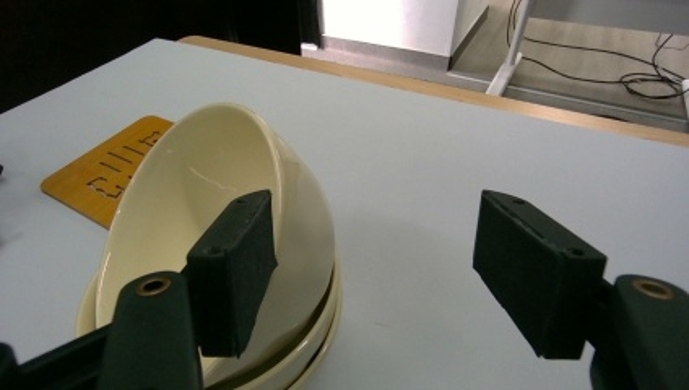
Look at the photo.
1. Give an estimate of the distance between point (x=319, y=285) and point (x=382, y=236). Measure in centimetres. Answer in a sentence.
Point (x=382, y=236) lies at a distance from point (x=319, y=285) of about 15 cm.
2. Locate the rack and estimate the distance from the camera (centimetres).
I'd need a view that shows the rack, and this one doesn't.
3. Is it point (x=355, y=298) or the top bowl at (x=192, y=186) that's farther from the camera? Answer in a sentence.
Between point (x=355, y=298) and the top bowl at (x=192, y=186), the object deeper in the scene is point (x=355, y=298).
